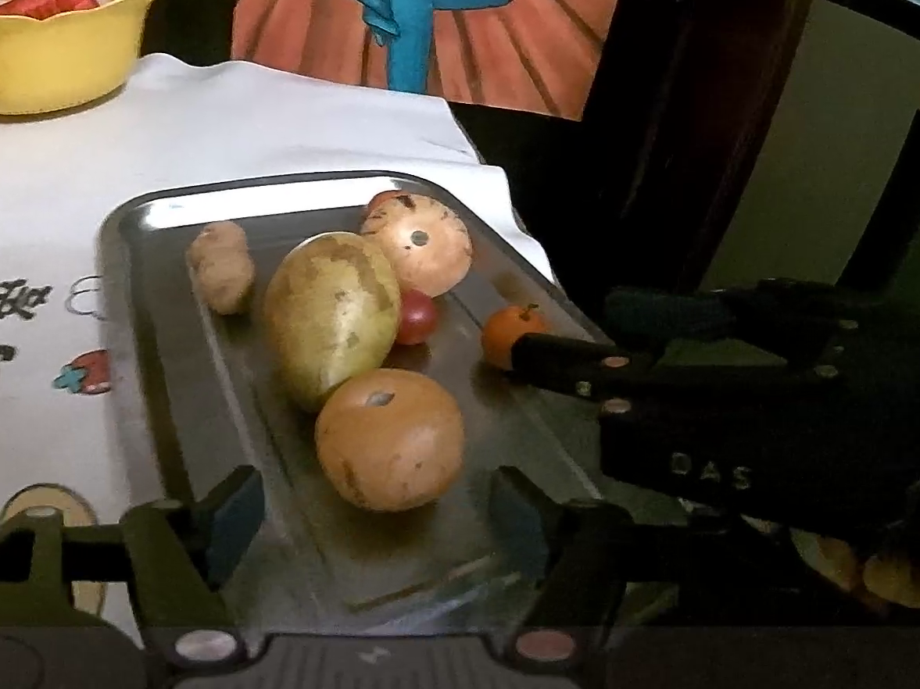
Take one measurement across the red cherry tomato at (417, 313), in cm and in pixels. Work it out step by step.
True size ≈ 2.3 cm
Opposite edges: (414, 344), (421, 291)
Size in pixels = √((421 − 414)² + (344 − 291)²) = 53 px
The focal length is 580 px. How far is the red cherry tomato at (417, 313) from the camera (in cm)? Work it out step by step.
Depth = focal length × true size ÷ size in pixels = 580 × 2.3 ÷ 53 = 25.2 cm
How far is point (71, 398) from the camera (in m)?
0.204
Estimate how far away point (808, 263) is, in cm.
59.0
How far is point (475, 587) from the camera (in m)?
0.169
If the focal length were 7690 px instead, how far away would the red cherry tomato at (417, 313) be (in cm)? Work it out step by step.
Depth = focal length × true size ÷ size in pixels = 7690 × 2.3 ÷ 53 = 333.7 cm
